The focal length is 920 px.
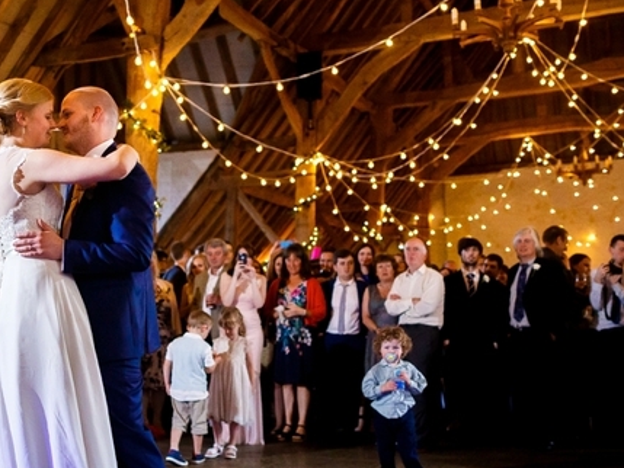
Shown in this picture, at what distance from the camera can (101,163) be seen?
2.35 metres

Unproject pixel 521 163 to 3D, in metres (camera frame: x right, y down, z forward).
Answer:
(4.08, -1.40, 18.50)

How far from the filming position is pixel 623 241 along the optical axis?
6.71 m

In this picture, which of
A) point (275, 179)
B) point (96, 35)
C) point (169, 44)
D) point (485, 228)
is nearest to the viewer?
point (169, 44)

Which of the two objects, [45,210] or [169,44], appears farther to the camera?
[169,44]

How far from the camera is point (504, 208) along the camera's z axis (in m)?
18.5

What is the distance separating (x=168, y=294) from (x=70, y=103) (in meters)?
3.89

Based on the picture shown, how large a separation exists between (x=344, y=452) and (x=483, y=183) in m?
13.4

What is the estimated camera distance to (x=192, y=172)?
13247mm

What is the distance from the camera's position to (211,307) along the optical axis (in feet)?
21.5

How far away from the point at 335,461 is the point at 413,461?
1.00 metres

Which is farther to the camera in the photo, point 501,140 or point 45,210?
point 501,140

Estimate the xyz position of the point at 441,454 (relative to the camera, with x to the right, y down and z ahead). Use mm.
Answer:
(801, 1380, 5910)

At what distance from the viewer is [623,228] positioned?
17.3 m

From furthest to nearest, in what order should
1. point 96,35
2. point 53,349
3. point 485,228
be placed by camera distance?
1. point 485,228
2. point 96,35
3. point 53,349

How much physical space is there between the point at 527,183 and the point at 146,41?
39.1ft

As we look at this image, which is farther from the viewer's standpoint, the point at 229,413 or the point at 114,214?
the point at 229,413

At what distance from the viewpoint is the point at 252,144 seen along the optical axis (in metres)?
13.0

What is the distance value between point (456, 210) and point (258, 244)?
6206mm

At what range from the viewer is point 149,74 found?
7.58 m

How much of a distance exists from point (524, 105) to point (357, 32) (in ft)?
23.5

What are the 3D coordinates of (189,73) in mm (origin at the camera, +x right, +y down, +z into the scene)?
(-1699, -2234, 12584)

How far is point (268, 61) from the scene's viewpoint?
1126 centimetres
